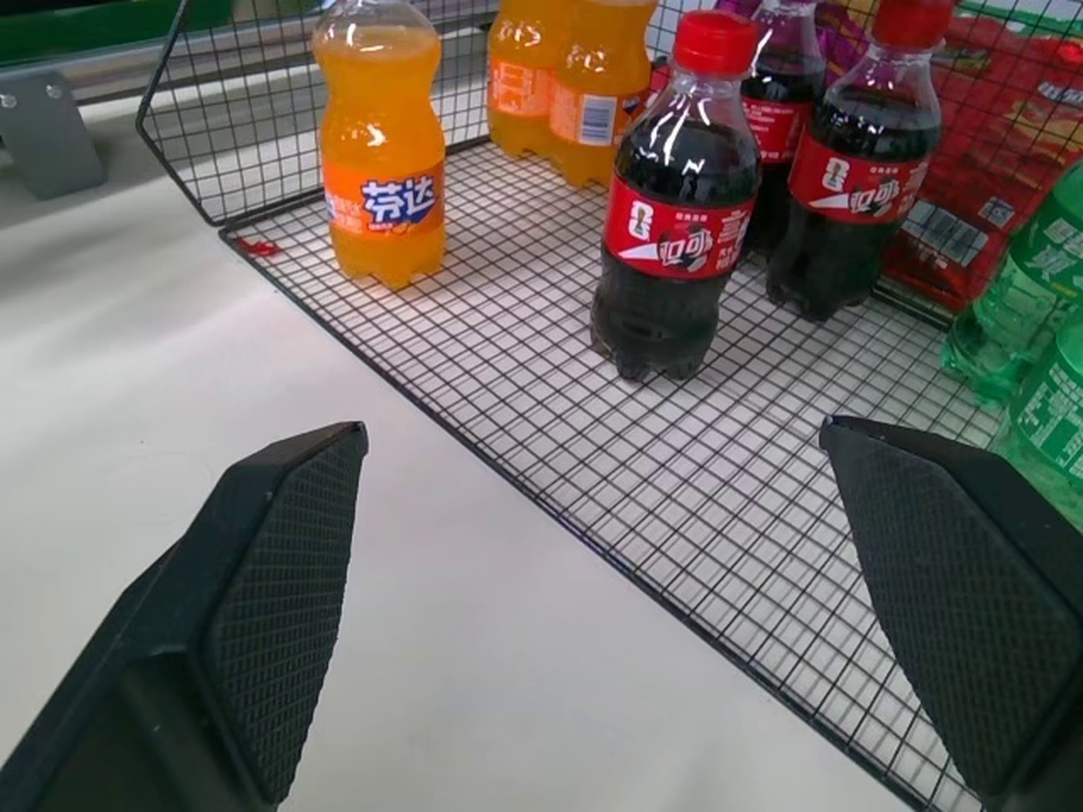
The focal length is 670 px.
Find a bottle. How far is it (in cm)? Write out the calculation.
Location: (686, 178)
Endpoints: (613, 184), (752, 207)
Size in pixels = √((752 − 613)² + (207 − 184)²) = 141 px
Real size ≈ 5.8 cm
Depth = focal length × real size ÷ size in pixels = 670 × 5.8 ÷ 141 = 27.6 cm
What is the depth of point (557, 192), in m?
0.465
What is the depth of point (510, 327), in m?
0.357
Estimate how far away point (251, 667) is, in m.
0.064
